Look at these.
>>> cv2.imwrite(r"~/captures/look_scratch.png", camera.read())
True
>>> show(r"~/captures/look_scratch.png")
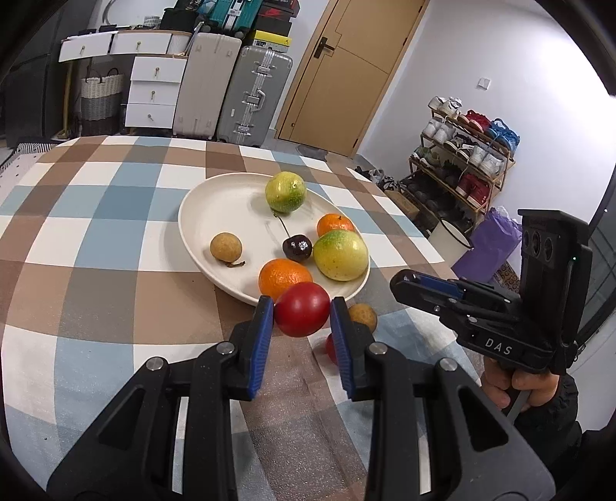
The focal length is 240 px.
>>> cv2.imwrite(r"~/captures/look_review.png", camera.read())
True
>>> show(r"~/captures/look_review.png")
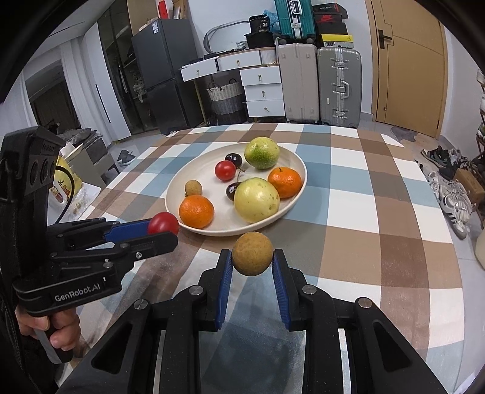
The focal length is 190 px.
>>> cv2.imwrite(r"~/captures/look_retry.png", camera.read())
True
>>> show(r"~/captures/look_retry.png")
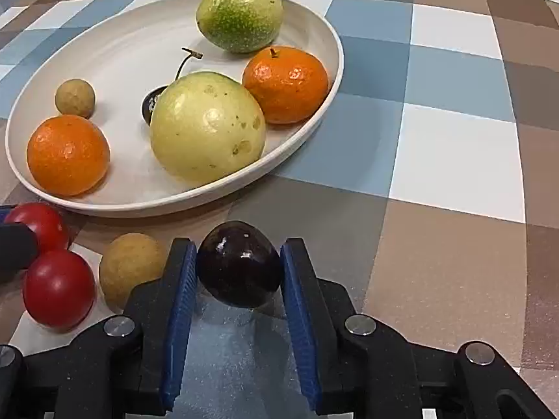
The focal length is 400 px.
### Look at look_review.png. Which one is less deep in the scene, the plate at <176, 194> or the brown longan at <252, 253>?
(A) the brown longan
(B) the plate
A

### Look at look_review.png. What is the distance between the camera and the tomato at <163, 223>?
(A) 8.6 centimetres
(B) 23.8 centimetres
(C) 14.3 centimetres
C

